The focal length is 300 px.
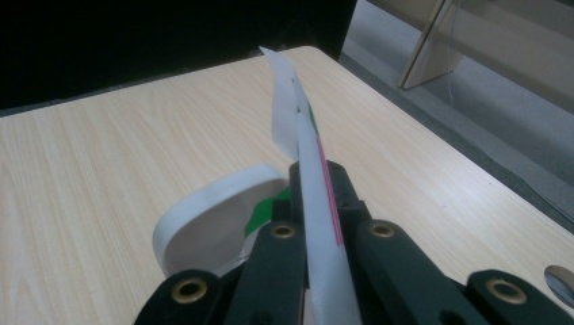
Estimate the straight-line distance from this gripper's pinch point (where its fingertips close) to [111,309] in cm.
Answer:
24.1

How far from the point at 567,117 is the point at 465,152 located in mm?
985

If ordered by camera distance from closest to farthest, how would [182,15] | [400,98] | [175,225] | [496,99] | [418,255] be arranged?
[418,255]
[175,225]
[182,15]
[400,98]
[496,99]

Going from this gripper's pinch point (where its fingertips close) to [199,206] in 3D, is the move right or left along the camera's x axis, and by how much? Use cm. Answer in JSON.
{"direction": "left", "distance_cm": 4.5}

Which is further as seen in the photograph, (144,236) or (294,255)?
(144,236)

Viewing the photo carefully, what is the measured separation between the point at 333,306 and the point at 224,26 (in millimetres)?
875

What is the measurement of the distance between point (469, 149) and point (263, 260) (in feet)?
5.770

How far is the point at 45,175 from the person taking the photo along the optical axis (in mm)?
326

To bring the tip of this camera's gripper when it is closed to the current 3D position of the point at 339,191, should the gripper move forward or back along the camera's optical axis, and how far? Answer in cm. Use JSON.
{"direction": "back", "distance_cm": 2.2}

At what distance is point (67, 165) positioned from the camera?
1.107 feet

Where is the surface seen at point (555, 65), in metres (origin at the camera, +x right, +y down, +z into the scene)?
(1.120, -0.403, 1.217)

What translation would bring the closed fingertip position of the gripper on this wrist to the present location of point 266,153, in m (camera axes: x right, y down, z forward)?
(-0.036, -0.018, 0.280)

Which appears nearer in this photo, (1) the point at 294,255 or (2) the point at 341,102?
(1) the point at 294,255

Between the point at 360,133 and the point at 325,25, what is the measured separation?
0.858 metres

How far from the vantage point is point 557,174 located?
1504 mm

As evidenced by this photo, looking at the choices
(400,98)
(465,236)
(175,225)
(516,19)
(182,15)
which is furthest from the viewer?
(400,98)

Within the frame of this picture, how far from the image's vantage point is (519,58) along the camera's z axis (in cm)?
130.0

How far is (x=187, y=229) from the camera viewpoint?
0.121 metres

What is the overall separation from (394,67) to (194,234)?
211.5 centimetres

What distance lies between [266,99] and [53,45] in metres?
0.457

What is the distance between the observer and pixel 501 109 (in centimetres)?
183.1

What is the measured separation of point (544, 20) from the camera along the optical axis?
1.174m

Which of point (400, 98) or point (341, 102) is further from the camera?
point (400, 98)

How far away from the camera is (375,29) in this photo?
91.88 inches

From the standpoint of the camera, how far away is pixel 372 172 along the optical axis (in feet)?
1.306

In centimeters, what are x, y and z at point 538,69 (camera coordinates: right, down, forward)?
(109.2, -40.3, 126.8)

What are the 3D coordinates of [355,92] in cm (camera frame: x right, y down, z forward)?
(12.1, -12.3, 51.7)
